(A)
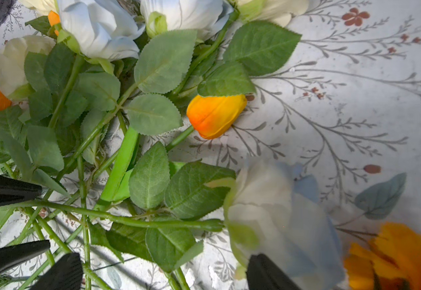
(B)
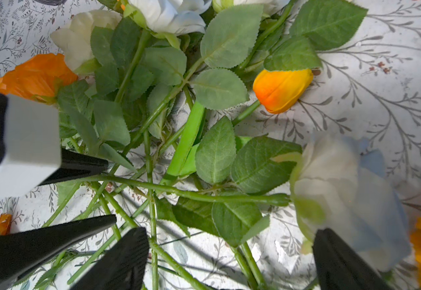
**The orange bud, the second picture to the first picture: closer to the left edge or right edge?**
Left edge

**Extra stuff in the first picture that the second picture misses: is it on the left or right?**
Right

